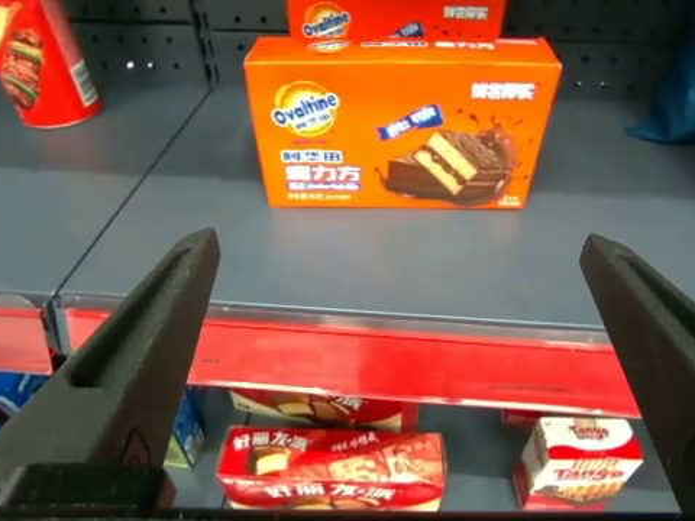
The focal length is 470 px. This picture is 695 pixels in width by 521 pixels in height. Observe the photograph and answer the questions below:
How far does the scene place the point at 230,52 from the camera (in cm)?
46.9

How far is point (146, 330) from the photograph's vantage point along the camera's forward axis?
88 millimetres

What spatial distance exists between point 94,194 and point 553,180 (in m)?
0.346

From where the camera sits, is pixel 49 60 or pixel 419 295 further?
pixel 49 60

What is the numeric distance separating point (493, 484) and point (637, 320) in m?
0.573

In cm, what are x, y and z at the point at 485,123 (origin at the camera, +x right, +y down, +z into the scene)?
(8.9, -8.8, 29.9)

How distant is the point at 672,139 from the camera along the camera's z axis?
39.5cm

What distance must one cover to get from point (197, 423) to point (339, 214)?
421 millimetres

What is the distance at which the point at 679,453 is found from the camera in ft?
0.264

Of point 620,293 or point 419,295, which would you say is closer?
point 620,293

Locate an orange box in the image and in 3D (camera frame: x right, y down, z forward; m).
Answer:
(401, 123), at (0.035, -0.087, 0.299)

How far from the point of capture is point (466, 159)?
0.317 m

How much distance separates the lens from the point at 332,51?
28.0cm

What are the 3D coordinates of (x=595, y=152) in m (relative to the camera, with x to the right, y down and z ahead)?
(0.212, -0.092, 0.392)

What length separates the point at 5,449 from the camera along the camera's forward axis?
0.218 ft

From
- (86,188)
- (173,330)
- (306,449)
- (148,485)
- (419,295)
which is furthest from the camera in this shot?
(306,449)

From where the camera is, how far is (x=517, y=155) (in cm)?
31.3
